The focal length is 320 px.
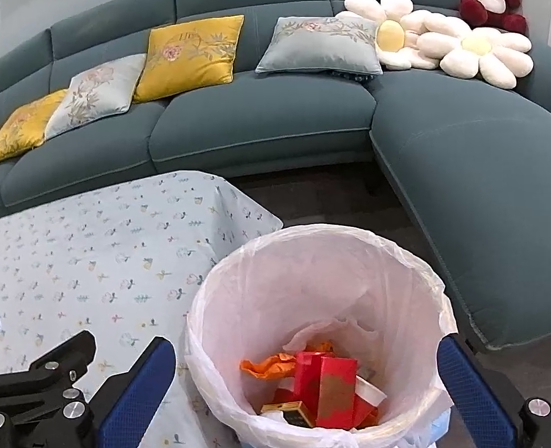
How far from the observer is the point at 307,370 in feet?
1.160

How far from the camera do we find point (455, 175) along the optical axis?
0.550 meters

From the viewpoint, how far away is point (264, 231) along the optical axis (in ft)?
1.986

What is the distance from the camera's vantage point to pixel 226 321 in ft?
1.117

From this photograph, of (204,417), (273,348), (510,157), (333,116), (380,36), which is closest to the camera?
(204,417)

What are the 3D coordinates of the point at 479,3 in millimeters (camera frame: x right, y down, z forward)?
(959, -1126, 1099)

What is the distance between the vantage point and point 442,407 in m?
0.210

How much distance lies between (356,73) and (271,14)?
1.855 feet

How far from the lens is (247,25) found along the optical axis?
1.212 metres

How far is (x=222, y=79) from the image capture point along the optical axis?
105.8 centimetres

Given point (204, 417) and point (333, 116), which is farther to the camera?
point (333, 116)

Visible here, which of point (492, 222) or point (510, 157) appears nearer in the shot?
point (492, 222)

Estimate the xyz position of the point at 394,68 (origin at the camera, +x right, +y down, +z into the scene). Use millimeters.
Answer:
(444, -612, 1102)

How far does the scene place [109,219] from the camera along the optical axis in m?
0.490

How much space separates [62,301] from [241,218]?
0.326 metres

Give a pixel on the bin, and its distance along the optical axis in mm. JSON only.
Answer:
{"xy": [321, 317], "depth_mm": 442}

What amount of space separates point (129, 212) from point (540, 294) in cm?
65.6

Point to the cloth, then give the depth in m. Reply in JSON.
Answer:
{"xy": [86, 273], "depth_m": 0.398}

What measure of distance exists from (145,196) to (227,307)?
28.4 centimetres
